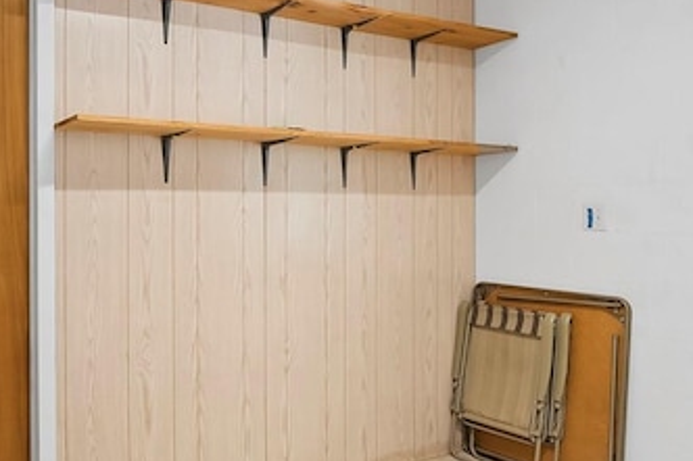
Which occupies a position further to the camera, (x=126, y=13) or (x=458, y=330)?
(x=458, y=330)

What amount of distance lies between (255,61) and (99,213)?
36.9 inches

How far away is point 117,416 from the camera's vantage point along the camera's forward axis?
9.32 feet

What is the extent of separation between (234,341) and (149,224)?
62 cm

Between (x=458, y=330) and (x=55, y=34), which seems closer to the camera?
(x=55, y=34)

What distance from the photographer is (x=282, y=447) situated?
10.8 feet

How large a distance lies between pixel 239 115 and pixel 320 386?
1.27 m

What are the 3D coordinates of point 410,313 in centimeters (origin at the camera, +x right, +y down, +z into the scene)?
(31, 41, 372)

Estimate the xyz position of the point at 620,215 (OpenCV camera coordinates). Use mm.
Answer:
(1183, -64, 3297)

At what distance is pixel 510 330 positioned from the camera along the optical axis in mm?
3634

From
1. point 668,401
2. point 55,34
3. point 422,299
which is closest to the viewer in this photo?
point 55,34

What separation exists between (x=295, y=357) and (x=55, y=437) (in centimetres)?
106

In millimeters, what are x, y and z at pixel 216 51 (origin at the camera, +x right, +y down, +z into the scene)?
(-539, -741, 3069)

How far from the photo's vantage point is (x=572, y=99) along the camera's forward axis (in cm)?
347

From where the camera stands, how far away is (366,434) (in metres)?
3.56

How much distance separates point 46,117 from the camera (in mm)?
2643

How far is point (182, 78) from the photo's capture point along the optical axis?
2980 mm

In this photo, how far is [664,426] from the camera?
3.16 meters

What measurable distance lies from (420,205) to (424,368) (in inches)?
32.0

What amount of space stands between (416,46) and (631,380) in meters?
1.82

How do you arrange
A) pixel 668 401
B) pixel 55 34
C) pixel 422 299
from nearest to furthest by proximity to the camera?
pixel 55 34, pixel 668 401, pixel 422 299

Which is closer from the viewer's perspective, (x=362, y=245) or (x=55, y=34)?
(x=55, y=34)

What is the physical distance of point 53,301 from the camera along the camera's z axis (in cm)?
267
